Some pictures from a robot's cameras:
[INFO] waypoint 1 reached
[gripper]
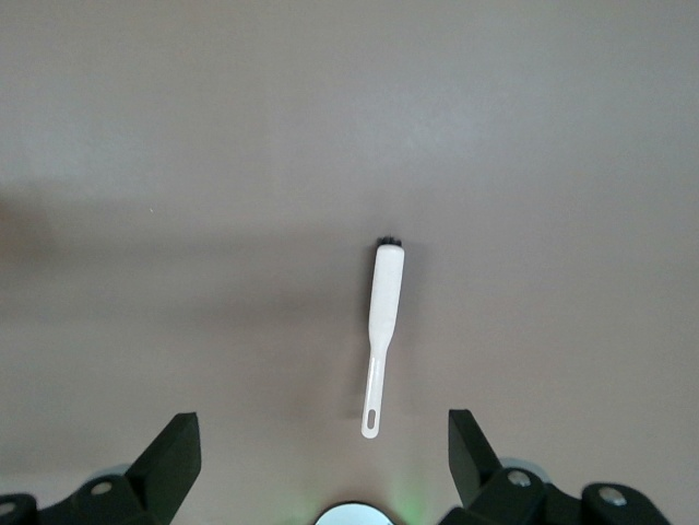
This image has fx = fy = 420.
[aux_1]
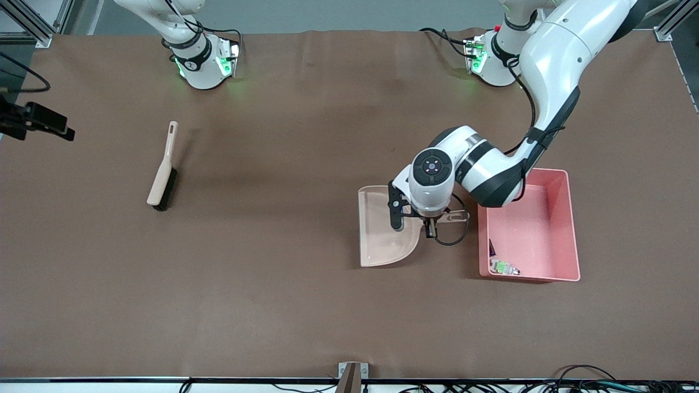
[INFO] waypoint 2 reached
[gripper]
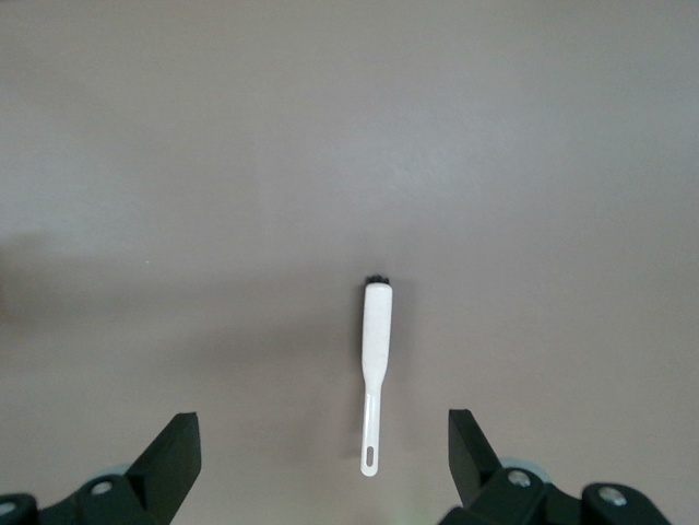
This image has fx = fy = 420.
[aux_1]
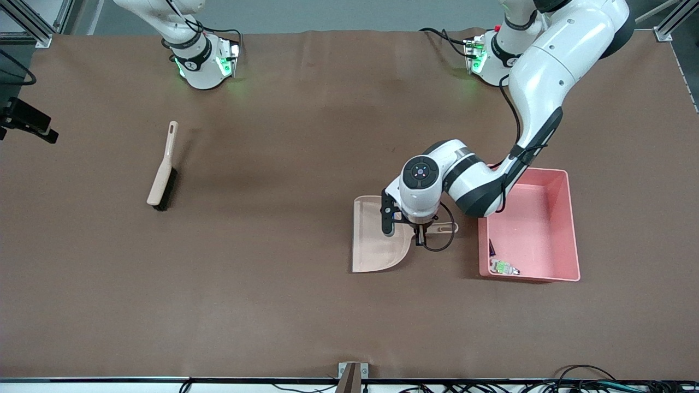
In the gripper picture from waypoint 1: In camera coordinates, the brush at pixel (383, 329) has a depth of 61.6 centimeters.
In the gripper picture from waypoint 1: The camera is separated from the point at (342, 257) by 64.1 centimeters.
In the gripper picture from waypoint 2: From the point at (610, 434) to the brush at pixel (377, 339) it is 43.1 centimeters.
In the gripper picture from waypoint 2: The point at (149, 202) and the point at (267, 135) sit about 21.0 centimeters from each other.
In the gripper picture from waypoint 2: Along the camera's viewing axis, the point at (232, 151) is 63.2 centimeters out.
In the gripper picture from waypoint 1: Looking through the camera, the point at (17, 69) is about 59.2 centimeters away.
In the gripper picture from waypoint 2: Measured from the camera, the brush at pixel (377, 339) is 62.4 centimeters away.
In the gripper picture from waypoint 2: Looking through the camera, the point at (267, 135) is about 62.8 centimeters away.
